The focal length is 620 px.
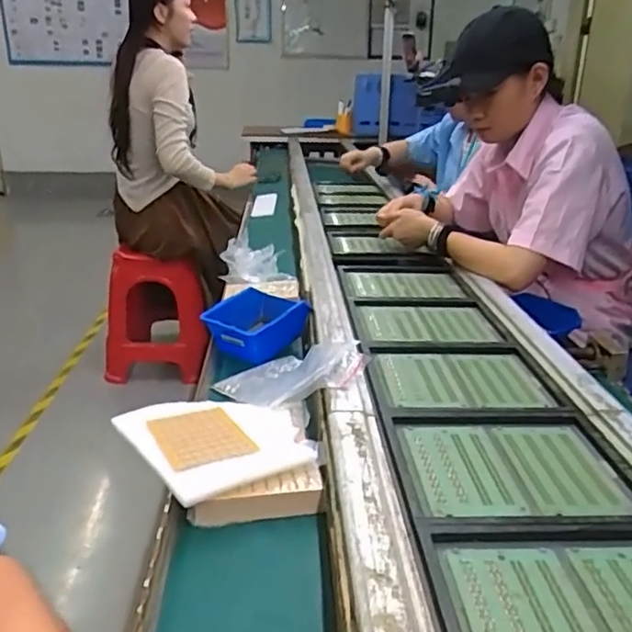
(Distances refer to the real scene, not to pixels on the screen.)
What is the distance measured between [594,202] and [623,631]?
0.795 meters

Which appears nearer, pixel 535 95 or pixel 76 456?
pixel 535 95

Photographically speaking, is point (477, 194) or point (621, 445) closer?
point (621, 445)

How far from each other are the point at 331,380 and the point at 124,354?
1575 millimetres

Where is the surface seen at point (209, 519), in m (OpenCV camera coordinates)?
(-0.098, 0.188, 0.571)

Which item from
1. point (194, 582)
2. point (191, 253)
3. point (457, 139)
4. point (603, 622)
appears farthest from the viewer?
point (191, 253)

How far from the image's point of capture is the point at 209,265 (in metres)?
2.067

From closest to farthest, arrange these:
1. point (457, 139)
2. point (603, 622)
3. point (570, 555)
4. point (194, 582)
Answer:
1. point (603, 622)
2. point (570, 555)
3. point (194, 582)
4. point (457, 139)

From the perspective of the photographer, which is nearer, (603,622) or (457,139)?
(603,622)

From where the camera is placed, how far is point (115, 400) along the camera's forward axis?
206.6 cm

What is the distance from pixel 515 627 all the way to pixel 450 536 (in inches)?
3.37

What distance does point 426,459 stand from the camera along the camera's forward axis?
593 mm

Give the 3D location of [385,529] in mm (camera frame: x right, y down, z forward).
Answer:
(55, 168, 486)

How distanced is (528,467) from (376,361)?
0.765 ft

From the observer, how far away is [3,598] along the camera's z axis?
1.062ft

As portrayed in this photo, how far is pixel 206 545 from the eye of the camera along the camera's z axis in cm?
56.6

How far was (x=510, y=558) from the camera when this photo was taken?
47.2cm

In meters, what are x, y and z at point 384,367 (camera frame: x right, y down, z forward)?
(0.084, 0.064, 0.761)

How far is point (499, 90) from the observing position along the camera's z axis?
1067mm

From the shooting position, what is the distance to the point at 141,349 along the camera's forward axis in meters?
2.105

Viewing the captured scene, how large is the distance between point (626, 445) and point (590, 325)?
0.676 meters

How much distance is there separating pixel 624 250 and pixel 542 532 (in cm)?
85.6

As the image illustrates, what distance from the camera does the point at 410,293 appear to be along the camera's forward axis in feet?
3.359
